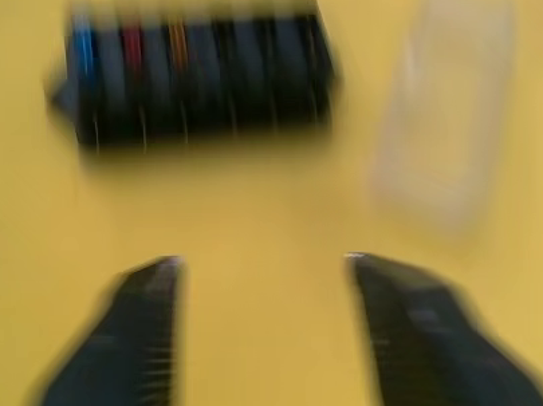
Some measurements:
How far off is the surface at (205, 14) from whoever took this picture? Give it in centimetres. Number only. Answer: 19.9
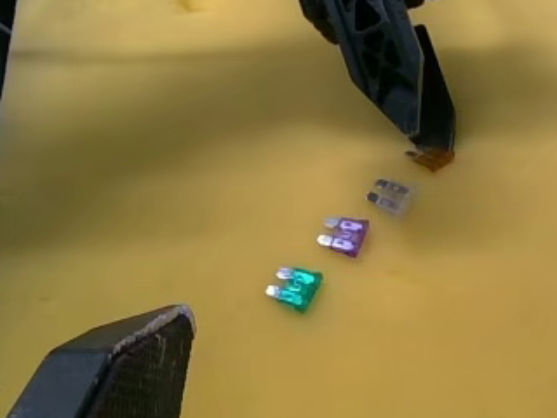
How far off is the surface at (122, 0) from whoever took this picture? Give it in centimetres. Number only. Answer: 41.2
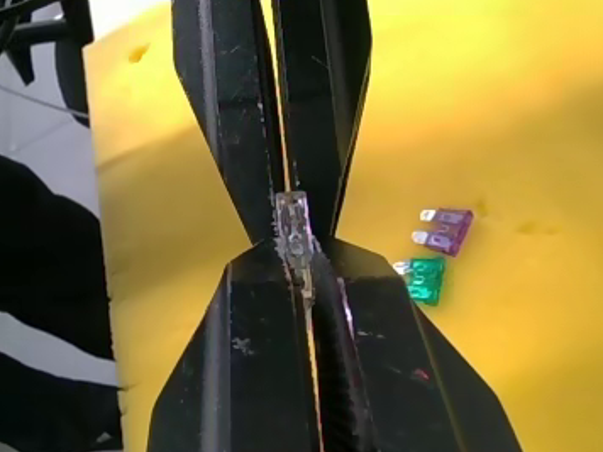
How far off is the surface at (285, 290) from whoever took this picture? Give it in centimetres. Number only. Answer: 7.5
